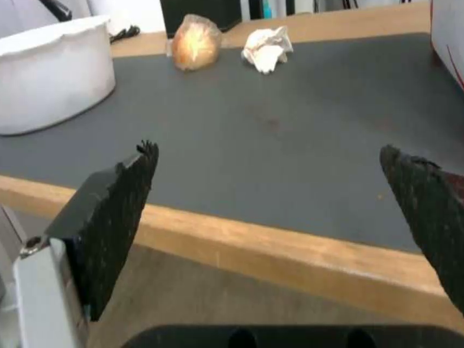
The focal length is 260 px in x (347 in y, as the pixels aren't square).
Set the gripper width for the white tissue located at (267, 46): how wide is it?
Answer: About 8.7 cm
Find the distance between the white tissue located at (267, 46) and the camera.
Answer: About 44.2 cm
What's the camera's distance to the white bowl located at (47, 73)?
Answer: About 36.3 cm
